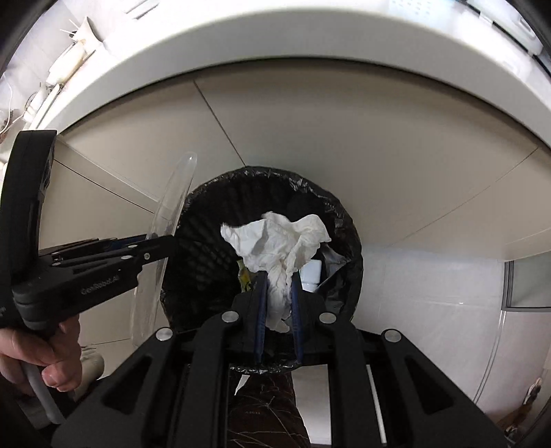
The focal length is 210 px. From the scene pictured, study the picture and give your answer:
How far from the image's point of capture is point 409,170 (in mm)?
235

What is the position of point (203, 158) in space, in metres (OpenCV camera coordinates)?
(-0.126, -0.108, 0.317)

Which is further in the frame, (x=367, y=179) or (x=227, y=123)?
(x=367, y=179)

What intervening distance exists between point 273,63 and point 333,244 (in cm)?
22.3

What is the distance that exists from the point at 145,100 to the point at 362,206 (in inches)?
15.62

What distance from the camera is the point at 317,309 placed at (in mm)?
83

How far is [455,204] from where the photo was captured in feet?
0.92

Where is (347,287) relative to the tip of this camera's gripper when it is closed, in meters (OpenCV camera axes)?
(0.080, 0.040, 0.113)

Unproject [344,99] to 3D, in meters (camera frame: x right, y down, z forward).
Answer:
(0.057, -0.111, 0.159)

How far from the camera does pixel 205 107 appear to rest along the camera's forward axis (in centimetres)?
19.8

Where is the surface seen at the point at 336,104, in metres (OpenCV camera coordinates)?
(0.051, -0.110, 0.168)

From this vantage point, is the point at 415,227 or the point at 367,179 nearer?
the point at 367,179

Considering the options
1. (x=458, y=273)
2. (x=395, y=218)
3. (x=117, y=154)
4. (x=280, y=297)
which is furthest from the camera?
(x=458, y=273)

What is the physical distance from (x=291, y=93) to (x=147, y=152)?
289 millimetres

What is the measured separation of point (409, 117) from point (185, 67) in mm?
201

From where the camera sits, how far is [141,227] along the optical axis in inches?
23.58

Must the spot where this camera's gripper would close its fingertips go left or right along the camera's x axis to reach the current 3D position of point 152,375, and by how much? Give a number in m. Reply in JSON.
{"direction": "left", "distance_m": 0.039}

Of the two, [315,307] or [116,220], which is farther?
[116,220]

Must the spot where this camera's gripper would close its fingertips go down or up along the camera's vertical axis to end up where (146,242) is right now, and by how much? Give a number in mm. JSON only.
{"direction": "up", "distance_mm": 23}

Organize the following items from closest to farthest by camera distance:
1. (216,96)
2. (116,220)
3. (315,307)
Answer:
(315,307) < (216,96) < (116,220)

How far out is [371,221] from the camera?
0.45m

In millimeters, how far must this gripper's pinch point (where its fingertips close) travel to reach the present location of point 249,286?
313

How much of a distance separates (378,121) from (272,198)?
19.3 cm

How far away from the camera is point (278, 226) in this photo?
0.12m

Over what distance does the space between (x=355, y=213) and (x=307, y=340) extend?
0.39m

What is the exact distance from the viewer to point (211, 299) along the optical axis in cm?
34.0

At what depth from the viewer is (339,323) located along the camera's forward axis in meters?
0.07
